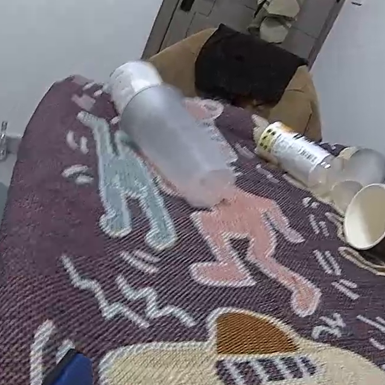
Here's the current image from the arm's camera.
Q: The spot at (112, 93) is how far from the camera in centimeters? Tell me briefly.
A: 50.7 centimetres, roughly.
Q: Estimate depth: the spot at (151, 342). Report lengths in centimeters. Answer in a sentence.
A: It's about 22.2 centimetres away.
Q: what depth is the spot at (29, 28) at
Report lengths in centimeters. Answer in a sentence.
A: It's 151.2 centimetres away.
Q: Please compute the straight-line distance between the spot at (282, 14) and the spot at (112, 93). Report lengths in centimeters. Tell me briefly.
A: Estimated: 143.6 centimetres.
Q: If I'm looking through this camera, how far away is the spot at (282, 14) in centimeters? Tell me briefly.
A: Maybe 162.3 centimetres.
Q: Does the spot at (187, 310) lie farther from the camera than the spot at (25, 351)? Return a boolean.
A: True
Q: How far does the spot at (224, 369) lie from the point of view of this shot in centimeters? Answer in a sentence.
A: The depth is 22.2 centimetres.
